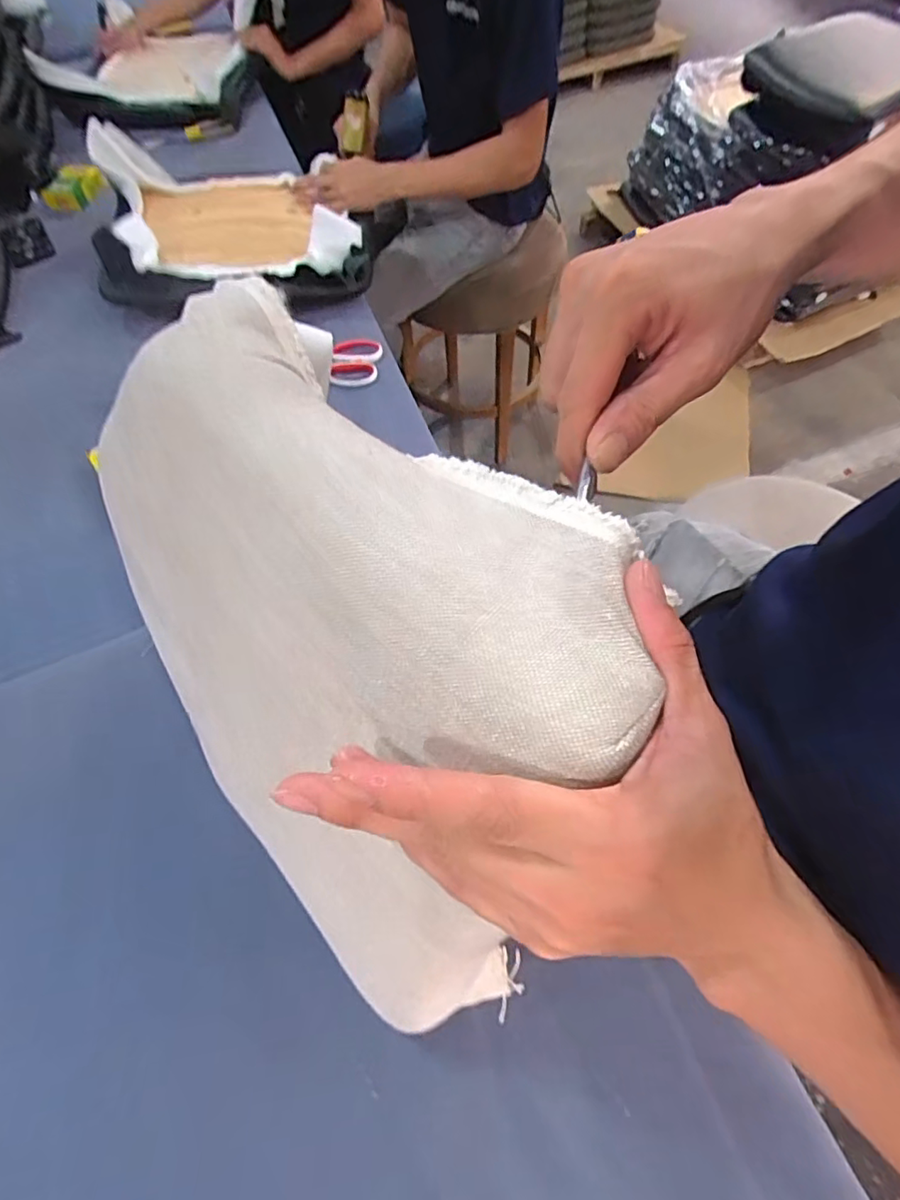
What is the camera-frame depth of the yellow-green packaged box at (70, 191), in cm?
135.7
